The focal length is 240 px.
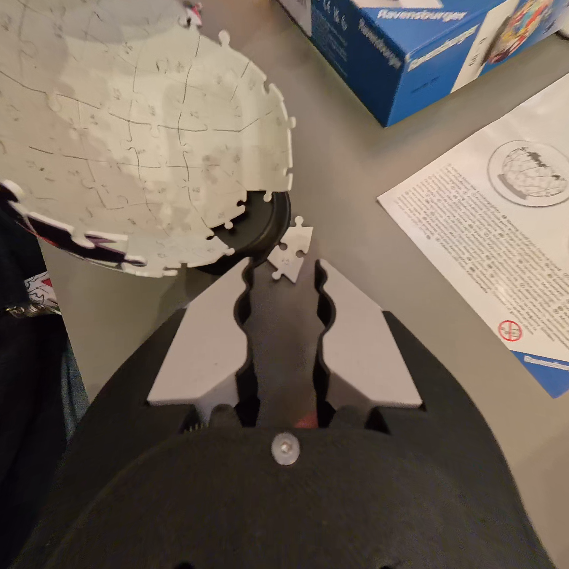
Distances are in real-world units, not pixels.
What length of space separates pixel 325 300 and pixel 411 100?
0.159 metres

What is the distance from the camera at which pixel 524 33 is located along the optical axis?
156 millimetres

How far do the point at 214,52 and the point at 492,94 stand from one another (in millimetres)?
193

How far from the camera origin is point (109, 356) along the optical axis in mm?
163

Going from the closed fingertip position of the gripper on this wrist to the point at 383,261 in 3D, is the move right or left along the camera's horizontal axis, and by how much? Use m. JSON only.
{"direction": "right", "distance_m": 0.064}

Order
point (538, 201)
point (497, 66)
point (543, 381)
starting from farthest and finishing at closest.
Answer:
point (497, 66)
point (538, 201)
point (543, 381)

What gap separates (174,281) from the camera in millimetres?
170

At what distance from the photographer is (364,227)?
0.162m

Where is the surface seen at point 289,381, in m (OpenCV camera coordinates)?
(0.003, 0.059, 0.146)

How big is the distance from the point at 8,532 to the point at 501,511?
0.896 ft

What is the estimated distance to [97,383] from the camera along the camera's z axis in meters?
0.160

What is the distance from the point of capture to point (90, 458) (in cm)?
5.1

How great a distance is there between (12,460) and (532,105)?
0.421m

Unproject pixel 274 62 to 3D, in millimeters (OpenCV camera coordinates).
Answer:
(-8, -191, 205)

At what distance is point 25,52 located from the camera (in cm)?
9.8

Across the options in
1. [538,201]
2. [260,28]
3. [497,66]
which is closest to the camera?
[538,201]

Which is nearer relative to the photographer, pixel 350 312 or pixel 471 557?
pixel 471 557

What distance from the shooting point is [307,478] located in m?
0.045

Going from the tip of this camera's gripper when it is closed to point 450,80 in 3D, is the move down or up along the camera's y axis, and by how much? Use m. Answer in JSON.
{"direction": "up", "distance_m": 0.123}

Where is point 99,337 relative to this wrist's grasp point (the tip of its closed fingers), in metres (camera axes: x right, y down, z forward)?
(-0.130, 0.052, 0.015)

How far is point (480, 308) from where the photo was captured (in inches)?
5.57

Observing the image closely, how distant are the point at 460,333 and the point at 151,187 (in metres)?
0.212

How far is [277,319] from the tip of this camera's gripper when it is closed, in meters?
0.038

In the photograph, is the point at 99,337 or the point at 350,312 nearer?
the point at 350,312

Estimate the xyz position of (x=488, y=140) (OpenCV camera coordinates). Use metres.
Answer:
(0.140, -0.099, 0.163)

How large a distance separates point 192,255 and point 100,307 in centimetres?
9.1

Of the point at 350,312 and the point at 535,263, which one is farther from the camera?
the point at 535,263
